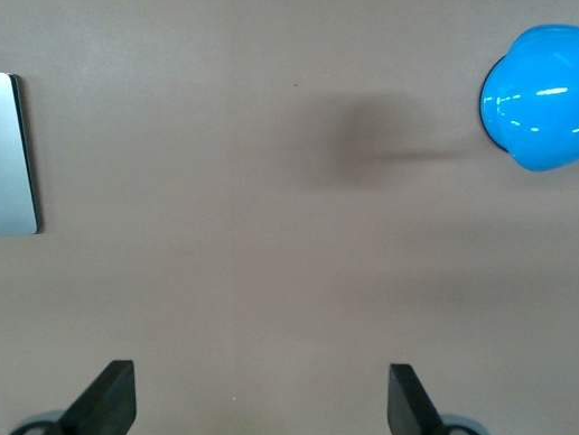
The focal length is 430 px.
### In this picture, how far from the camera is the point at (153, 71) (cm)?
About 56 cm

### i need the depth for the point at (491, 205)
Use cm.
About 59 cm

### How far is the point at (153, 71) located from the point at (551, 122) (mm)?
About 454 mm

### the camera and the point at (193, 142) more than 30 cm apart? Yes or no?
Yes

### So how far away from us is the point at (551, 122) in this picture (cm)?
About 32 cm

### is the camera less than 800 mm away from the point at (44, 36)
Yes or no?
Yes

